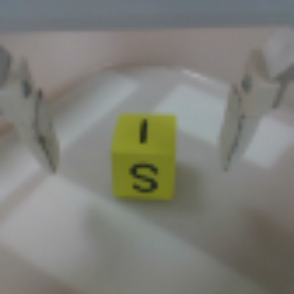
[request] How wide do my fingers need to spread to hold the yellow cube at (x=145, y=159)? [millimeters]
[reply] 28 millimeters, roughly.
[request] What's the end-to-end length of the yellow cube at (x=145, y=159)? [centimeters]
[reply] It's about 4.4 centimeters long.
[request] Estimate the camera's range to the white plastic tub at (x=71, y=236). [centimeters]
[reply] It's 18.4 centimeters away.
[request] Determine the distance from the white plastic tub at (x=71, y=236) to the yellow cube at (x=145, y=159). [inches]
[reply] Best guess: 2.1 inches.
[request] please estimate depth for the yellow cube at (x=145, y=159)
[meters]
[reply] Maybe 0.175 meters.
